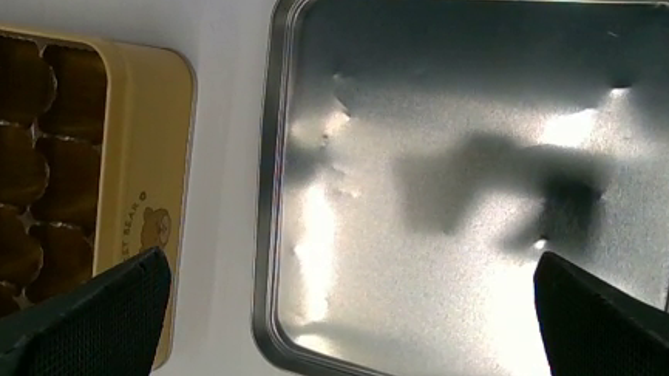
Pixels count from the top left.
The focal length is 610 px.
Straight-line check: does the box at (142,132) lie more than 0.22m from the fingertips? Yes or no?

no

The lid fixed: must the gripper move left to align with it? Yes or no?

no

